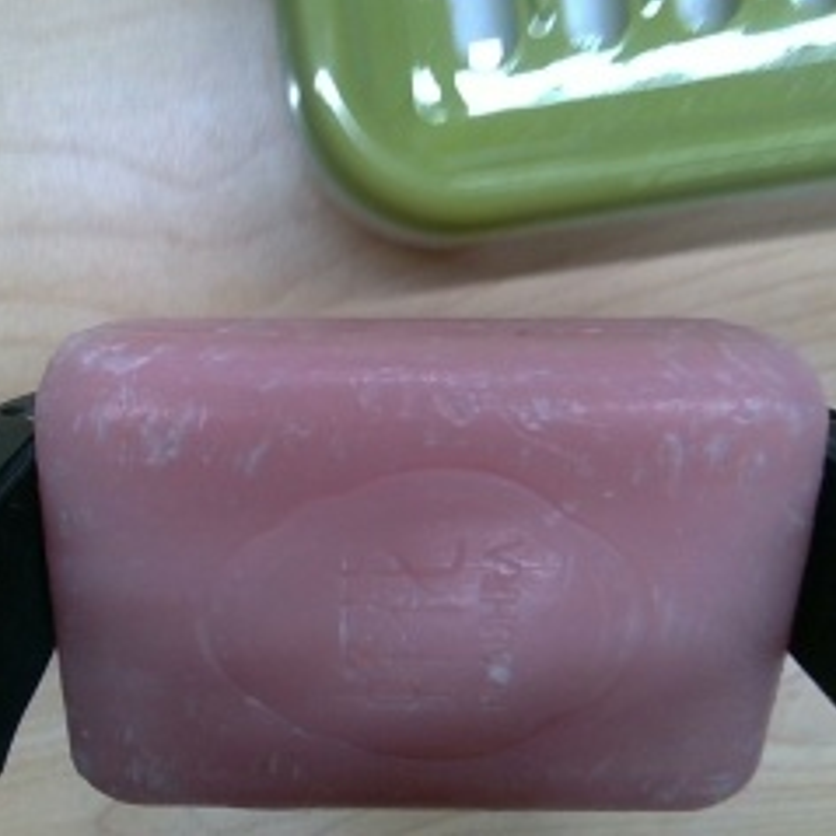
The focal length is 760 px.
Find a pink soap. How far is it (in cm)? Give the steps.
Pixel: (431, 533)
Edge pixels: (50, 564), (799, 564)
Span in pixels = 799 - 50 = 749 px
Real span ≈ 7.7 cm
Distance = focal length × real span / span in pixels = 760 × 7.7 / 749 = 7.8 cm
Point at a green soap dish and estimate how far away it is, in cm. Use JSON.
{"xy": [508, 110], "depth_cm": 11.7}
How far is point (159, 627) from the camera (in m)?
0.079
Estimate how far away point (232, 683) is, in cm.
8.0
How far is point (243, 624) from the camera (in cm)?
7.8
